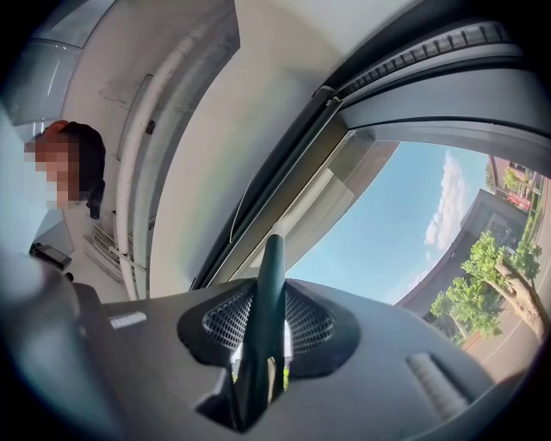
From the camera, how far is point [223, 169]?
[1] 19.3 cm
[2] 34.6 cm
2
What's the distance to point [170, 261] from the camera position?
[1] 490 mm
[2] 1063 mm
1
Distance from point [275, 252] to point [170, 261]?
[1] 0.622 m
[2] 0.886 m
1
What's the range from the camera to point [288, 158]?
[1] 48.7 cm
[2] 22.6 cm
2
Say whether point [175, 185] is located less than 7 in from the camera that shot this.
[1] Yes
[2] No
2
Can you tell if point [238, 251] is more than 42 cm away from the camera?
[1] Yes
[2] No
2
